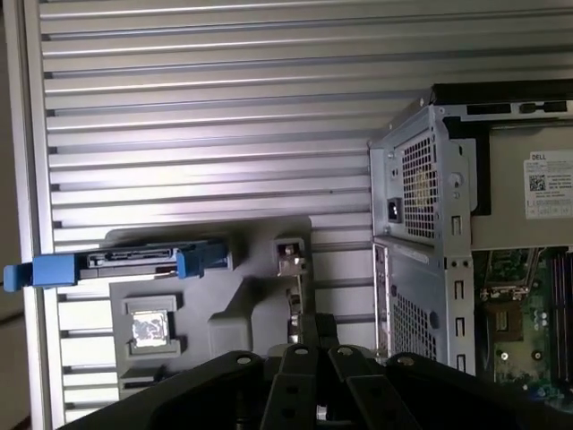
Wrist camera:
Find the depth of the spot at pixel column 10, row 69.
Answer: Around 14.6 in.
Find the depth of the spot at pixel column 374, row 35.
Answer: Around 14.5 in.
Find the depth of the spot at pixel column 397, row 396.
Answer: Around 3.4 in.
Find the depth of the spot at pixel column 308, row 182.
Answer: Around 14.8 in.
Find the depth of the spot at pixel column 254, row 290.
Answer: Around 14.5 in.
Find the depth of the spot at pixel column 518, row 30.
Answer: Around 14.4 in.
